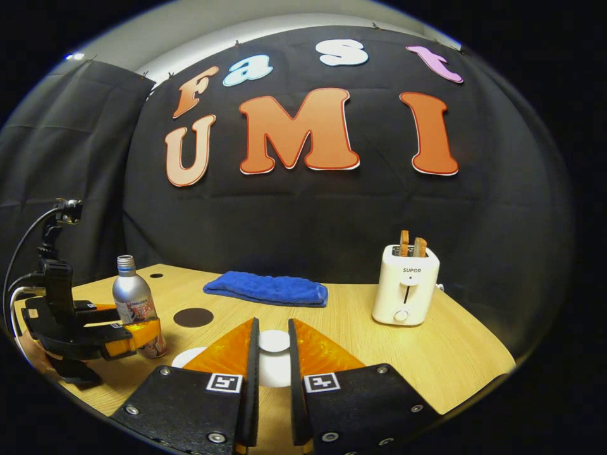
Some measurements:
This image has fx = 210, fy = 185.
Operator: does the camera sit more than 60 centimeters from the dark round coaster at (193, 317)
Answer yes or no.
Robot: no
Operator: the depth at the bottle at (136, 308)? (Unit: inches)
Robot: 8.1
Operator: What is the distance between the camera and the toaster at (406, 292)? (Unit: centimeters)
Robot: 38.3
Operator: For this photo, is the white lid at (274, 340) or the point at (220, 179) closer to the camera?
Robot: white lid at (274, 340)
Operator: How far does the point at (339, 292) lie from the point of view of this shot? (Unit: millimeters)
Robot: 618
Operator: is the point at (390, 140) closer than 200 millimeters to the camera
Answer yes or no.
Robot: no
